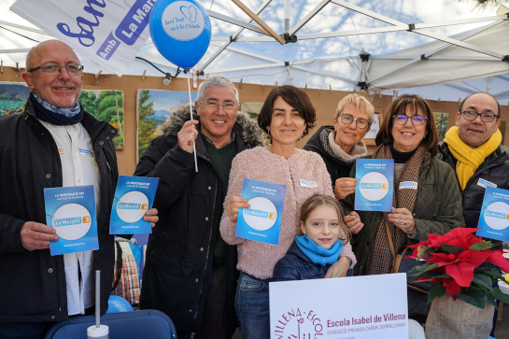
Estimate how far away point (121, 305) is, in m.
3.396
